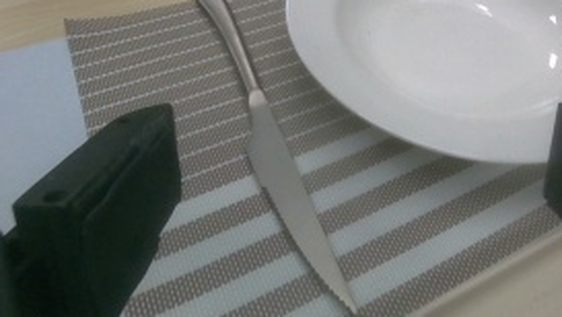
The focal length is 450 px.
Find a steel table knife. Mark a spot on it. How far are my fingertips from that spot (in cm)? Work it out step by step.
Where the fingertips would meet: at (357, 126), depth ≈ 11.4 cm
Steel table knife: at (276, 163), depth ≈ 22.6 cm
Ahead = object depth − fingertip depth = 22.6 − 11.4 = 11.2 cm
Right of the fingertips ≈ -3.1 cm
Down from the fingertips ≈ 2.6 cm
Straight-line distance = √(ahead² + right² + down²) = √(11.2² + (-3.1)² + 2.6²) = 11.9 cm
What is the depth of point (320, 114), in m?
0.251
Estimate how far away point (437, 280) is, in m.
0.193
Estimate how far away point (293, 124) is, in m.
0.245
